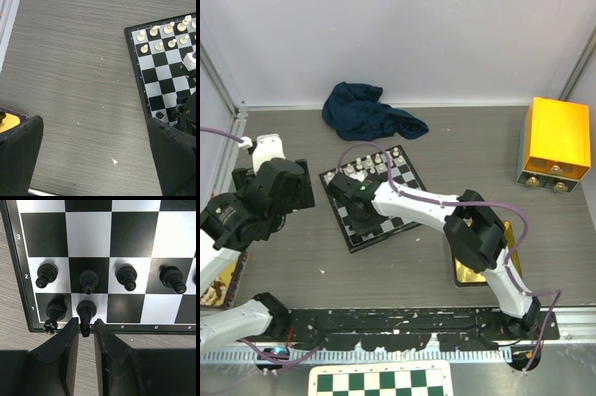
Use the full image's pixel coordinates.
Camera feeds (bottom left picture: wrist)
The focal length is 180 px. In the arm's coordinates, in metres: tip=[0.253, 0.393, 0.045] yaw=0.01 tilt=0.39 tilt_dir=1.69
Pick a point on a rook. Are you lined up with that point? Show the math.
Rook: pixel (56, 310)
Spot straight below the gripper: (85, 321)
Error right in the image ≈ -0.026 m
Error up in the image ≈ 0.005 m
Image right, in the arm's axes = (cos(yaw), sin(yaw)) = (cos(0.01), sin(0.01)) = (1.000, 0.010)
Image up, in the arm's axes = (-sin(yaw), cos(yaw)) = (-0.010, 1.000)
Move = error right × image right + error up × image up = -0.026 × (1.000, 0.010) + 0.005 × (-0.010, 1.000) = (-0.026, 0.005) m
Goal = tip + move = (0.253, 0.393) + (-0.026, 0.005) = (0.227, 0.398) m
Length of the move = √((-0.026)² + 0.005²) = 0.026 m
Lined up (within 0.02 m)? 0.026 ≥ 0.02, so no
